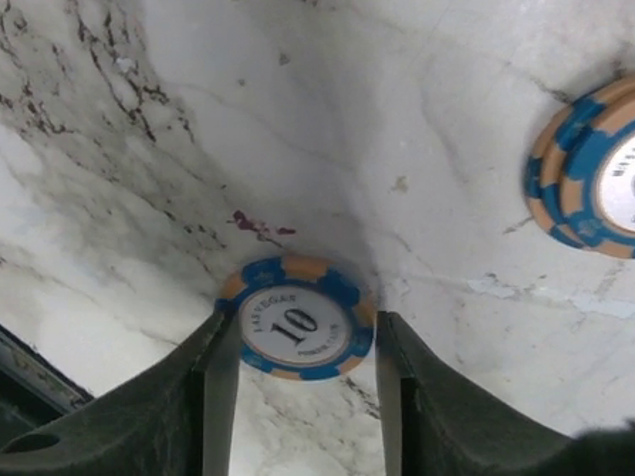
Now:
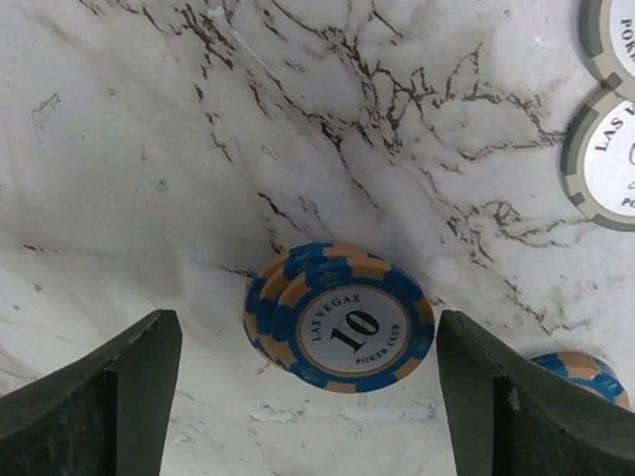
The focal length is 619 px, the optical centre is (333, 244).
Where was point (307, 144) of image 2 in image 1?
out of view
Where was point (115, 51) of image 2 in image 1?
out of view
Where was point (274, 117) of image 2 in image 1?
out of view
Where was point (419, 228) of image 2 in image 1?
out of view
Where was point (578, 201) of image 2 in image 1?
out of view
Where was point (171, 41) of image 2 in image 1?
out of view
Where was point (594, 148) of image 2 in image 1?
out of view
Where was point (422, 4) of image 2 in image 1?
out of view
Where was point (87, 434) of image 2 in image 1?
on the gripper
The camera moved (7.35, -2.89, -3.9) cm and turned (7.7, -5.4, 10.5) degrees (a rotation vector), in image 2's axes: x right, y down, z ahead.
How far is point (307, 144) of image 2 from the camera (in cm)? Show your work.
Match in image 1: out of view, so can't triangulate
Depth ≈ 14.1 cm
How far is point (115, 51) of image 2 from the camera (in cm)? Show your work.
Match in image 1: out of view, so can't triangulate
Depth ≈ 13.0 cm
